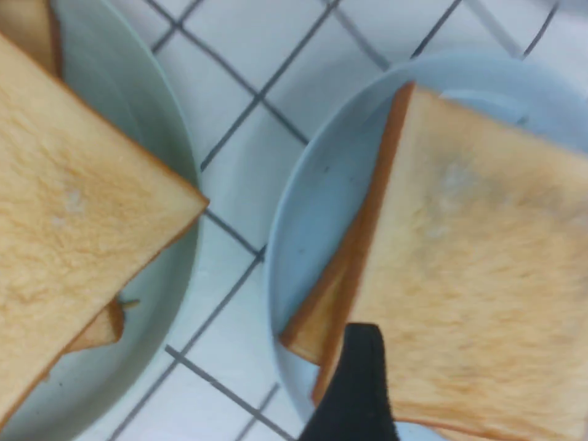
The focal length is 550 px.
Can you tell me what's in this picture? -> Two plates, one greenish and one pale blue, hold square bread-like slices on a white surface with dark grid lines, with a dark gripper part at the bottom edge.
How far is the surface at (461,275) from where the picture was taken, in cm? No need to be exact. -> Approximately 20 cm
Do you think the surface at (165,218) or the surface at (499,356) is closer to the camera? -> The surface at (165,218)
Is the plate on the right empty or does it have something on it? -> It has slices of what looks like bread stacked on it.
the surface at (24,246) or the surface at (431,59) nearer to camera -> The surface at (24,246)
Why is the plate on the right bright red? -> It isn't red; it's pale blue.
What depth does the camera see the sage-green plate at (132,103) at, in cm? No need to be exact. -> Approximately 20 cm
